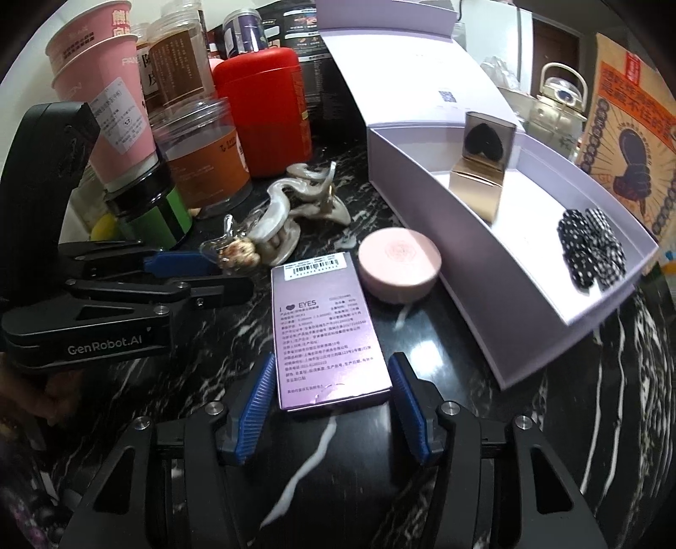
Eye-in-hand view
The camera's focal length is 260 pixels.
Q: Which way does the black heart slide in the picture if it's pulled toward the red canister, left or right?
A: left
Q: If you scanned the image starting at its right edge, which would you reach last, the black heart or the red canister?
A: the red canister
